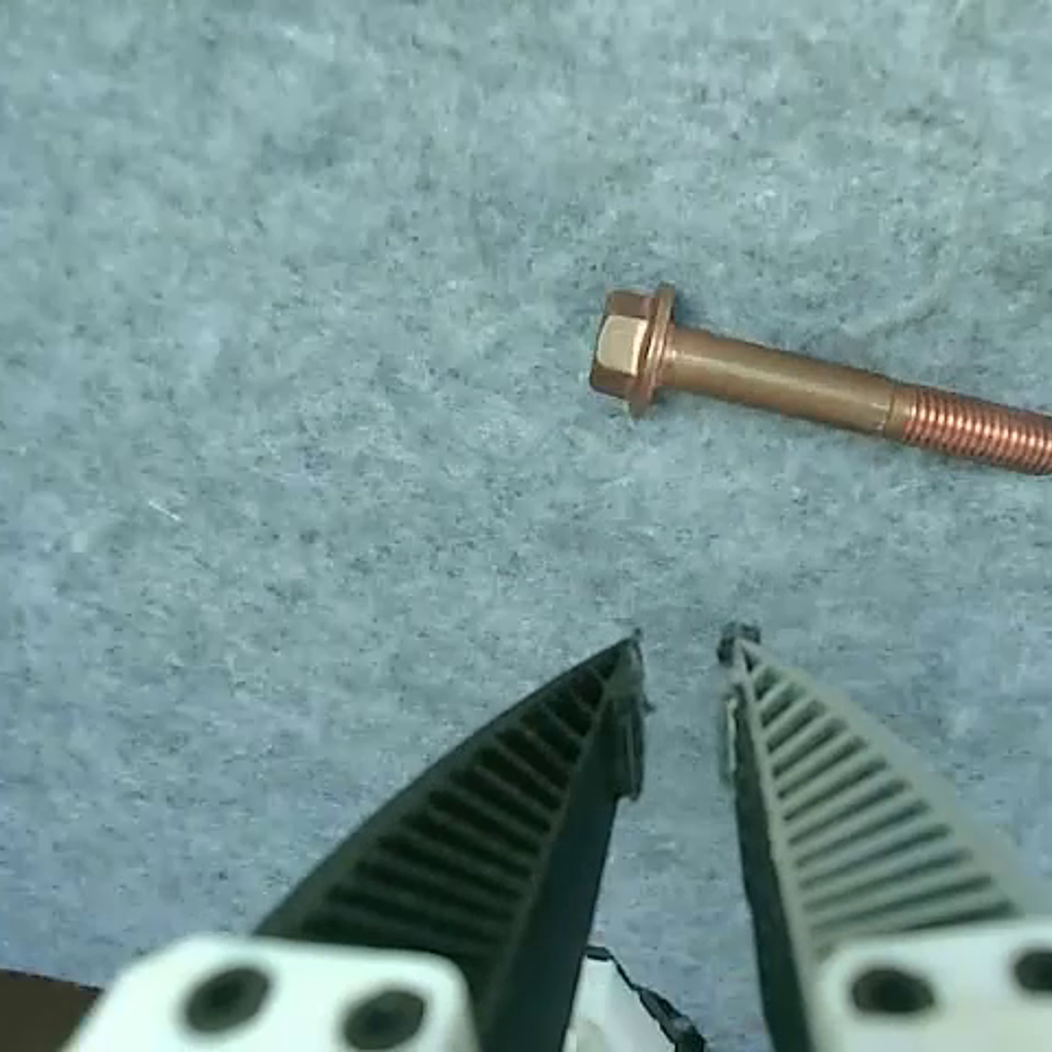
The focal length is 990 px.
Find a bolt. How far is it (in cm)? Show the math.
Position in the image: (818, 384)
Edges: (597, 342), (1000, 403)
Apparent size = sqrt((1000 - 597)^2 + (403 - 342)^2) = 408 px
Actual size ≈ 6.6 cm
Distance = focal length * actual size / apparent size = 990 * 6.6 / 408 = 16.0 cm
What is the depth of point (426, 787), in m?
0.101
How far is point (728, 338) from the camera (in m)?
0.153
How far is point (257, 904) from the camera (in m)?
0.261
